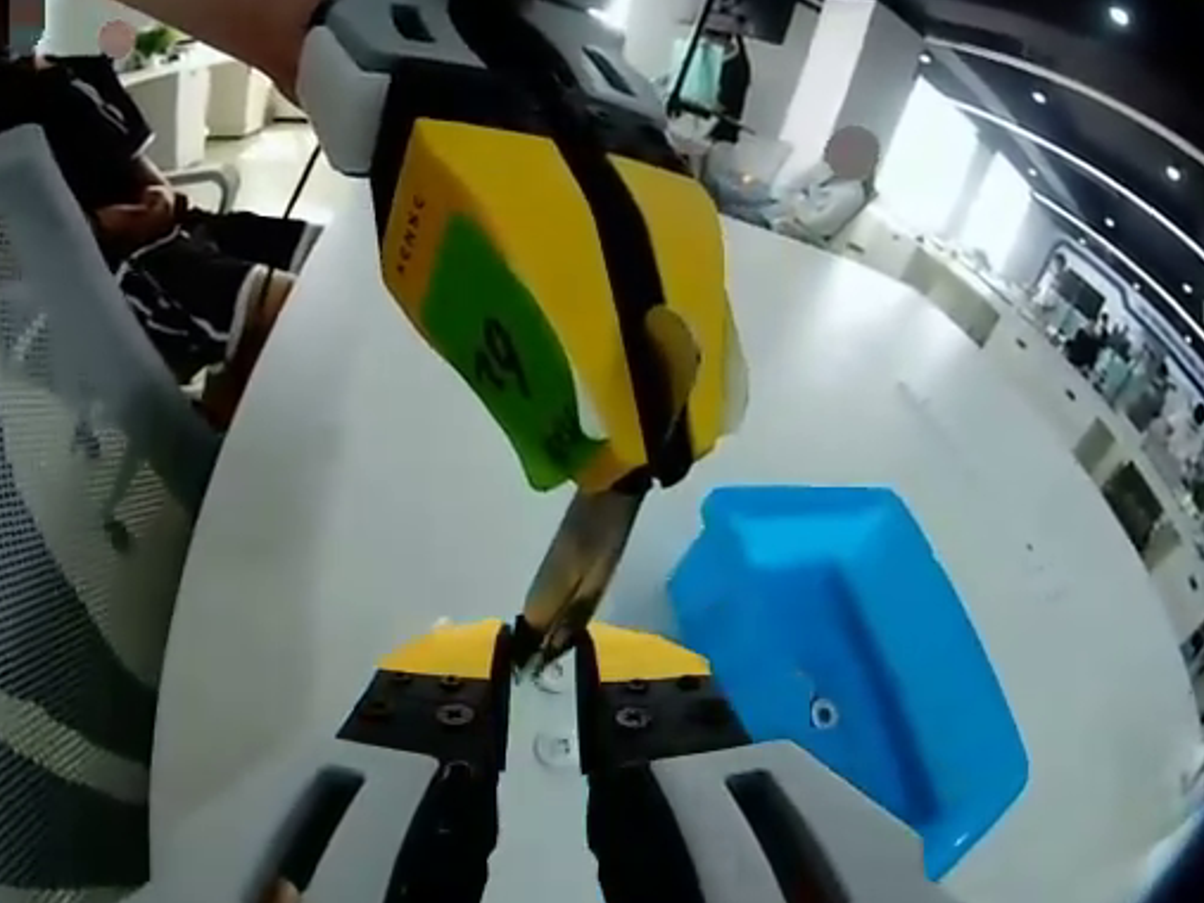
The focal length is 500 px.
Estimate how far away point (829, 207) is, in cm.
168.6
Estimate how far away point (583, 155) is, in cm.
7.1
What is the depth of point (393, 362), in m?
0.264
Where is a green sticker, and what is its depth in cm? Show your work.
Position in the image: (483, 321)
Edges: (437, 253), (583, 465)
Apparent size = √((583 − 437)² + (465 − 253)²) = 257 px
Real size ≈ 3.1 cm
Depth = focal length × real size ÷ apparent size = 500 × 3.1 ÷ 257 = 6.0 cm
